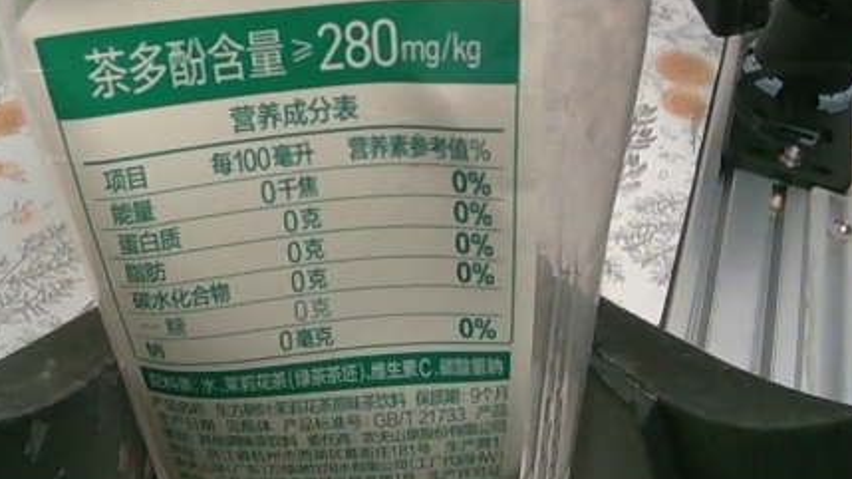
Prompt: Of the green-and-white label at (284,84) or the green label at (136,68), which one would someone be wrong to call the one on the right in this photo?
Response: the green label

Prompt: If a pan meant to centre the green label at (136,68) went the right way but far too far, which edge of the view would the green label at (136,68) drift toward, right or left?
Response: right

